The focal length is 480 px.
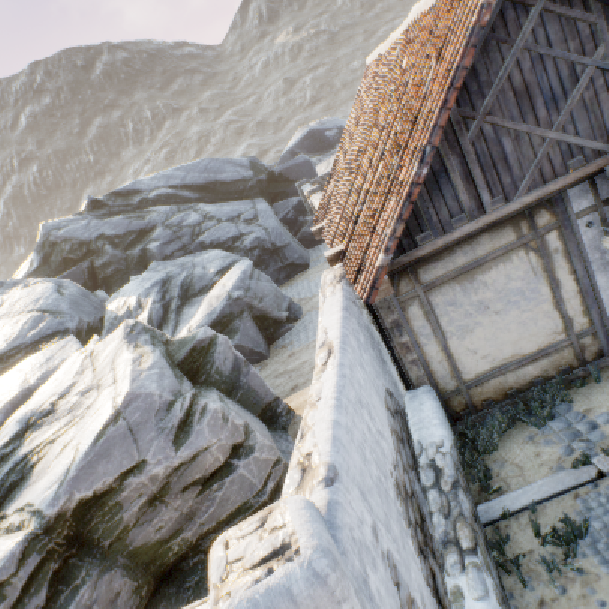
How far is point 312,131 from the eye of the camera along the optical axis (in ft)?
109

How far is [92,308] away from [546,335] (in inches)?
564

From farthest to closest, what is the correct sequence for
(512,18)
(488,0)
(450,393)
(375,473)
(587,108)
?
(450,393), (587,108), (512,18), (488,0), (375,473)

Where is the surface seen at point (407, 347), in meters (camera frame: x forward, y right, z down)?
(7.29, 1.53, 0.64)

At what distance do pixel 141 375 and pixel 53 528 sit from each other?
96.4 inches

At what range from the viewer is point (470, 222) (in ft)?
21.2

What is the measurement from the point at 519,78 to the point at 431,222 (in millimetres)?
2011

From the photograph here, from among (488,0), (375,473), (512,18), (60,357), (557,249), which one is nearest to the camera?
(375,473)

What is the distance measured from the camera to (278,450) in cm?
802

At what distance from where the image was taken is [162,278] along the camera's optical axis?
17192mm

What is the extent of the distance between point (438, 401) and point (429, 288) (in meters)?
1.71

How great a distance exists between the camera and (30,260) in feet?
77.9

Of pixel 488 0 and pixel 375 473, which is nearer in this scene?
pixel 375 473

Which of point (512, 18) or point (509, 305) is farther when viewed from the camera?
point (509, 305)

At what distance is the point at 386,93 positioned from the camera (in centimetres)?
883

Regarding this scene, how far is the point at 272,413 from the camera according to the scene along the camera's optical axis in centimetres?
1023

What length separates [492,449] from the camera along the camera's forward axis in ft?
22.8

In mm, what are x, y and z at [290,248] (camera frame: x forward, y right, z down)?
(21380, -664, -2527)

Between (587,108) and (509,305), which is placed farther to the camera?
(509,305)

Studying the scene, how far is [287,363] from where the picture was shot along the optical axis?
1321 centimetres

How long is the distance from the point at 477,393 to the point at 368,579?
5126 millimetres

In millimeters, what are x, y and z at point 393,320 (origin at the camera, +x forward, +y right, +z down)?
(7142, 1306, 226)

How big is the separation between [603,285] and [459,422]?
2.92 metres
